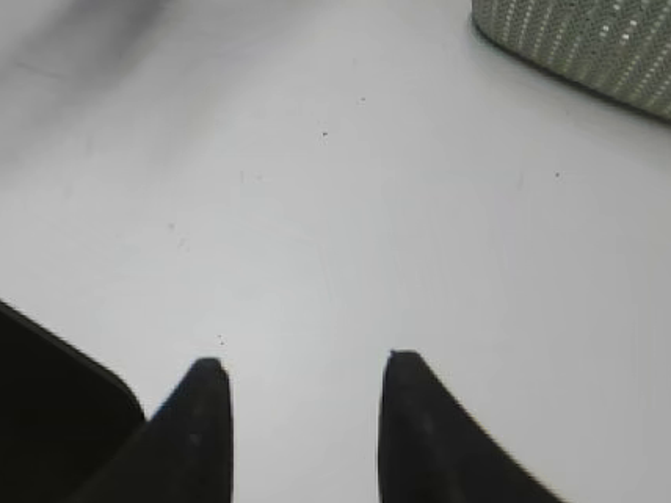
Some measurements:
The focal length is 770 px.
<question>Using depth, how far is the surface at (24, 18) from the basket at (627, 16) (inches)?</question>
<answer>13.2</answer>
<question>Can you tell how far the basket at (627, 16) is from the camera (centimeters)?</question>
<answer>40.4</answer>
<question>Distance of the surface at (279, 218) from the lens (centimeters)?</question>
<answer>38.9</answer>
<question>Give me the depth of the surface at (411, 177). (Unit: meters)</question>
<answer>0.412</answer>
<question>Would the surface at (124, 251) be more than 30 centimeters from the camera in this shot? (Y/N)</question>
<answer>Y</answer>
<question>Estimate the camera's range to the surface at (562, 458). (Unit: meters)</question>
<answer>0.337</answer>
